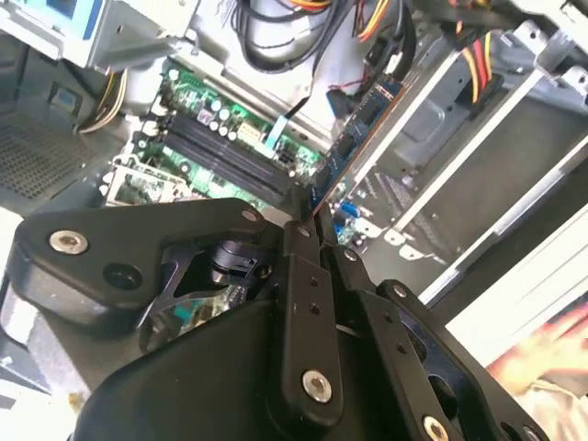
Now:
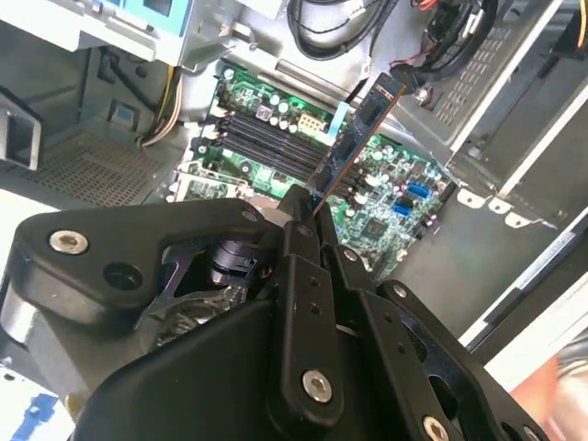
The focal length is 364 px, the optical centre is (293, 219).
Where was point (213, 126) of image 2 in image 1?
[154, 123]
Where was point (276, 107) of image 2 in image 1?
[217, 112]
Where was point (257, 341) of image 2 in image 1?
on the gripper
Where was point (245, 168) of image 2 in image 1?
[185, 168]
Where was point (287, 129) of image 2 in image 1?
[226, 135]
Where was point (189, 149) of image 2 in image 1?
[131, 141]
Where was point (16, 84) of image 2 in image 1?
out of view
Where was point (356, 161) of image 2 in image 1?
[290, 174]
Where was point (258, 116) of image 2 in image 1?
[199, 119]
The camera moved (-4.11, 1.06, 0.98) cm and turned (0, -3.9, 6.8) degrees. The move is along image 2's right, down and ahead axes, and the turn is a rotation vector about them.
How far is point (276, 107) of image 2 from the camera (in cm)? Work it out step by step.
In image 1: (217, 112)
Lens distortion: small
Without the rotation = (217, 112) rotated by (0, 3.9, -6.8) degrees = (231, 122)
Shift in x = 231 - 276 = -45 px
Pixels from centre = 231 - 293 = -62 px
Depth = (focal length * move right - pixels from centre * move ahead) / shift = (364 * (-4.11) - (-62) * 0.98) / (-45) = (-1496.04 - (-60.76)) / (-45) = -1435.28 / (-45) = 31.9 cm
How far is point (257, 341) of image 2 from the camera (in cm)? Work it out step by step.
In image 1: it moves with the camera, so can't triangulate
Estimated depth: about 7.5 cm
